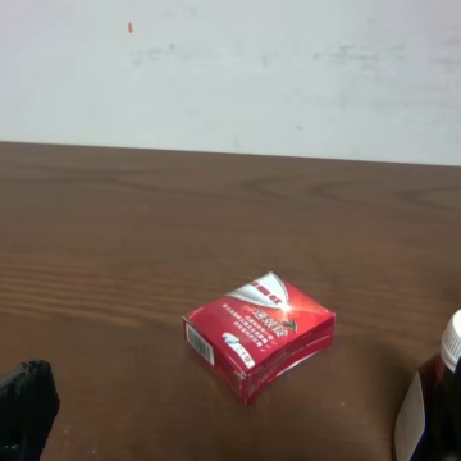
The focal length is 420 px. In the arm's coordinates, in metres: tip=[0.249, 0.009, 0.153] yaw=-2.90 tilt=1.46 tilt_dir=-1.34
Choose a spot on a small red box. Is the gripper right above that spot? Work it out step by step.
Small red box: pixel (256, 332)
Going straight down, the gripper lands: below the picture
Offset right in the picture: about 0.015 m
Offset up in the picture: about 0.135 m
Picture right, in the arm's axes = (cos(yaw), sin(yaw)) = (cos(-2.90), sin(-2.90)) = (-0.971, -0.239)
Picture up, in the arm's axes = (-sin(yaw), cos(yaw)) = (0.239, -0.971)
Move = offset right * picture right + offset up * picture up = 0.015 * (-0.971, -0.239) + 0.135 * (0.239, -0.971) = (0.018, -0.135) m
New position = tip + move = (0.249, 0.009) + (0.018, -0.135) = (0.267, -0.126) m
Length of the move = sqrt(0.018^2 + (-0.135)^2) = 0.136 m
Lined up (within 0.02 m)? 0.136 >= 0.02, so no
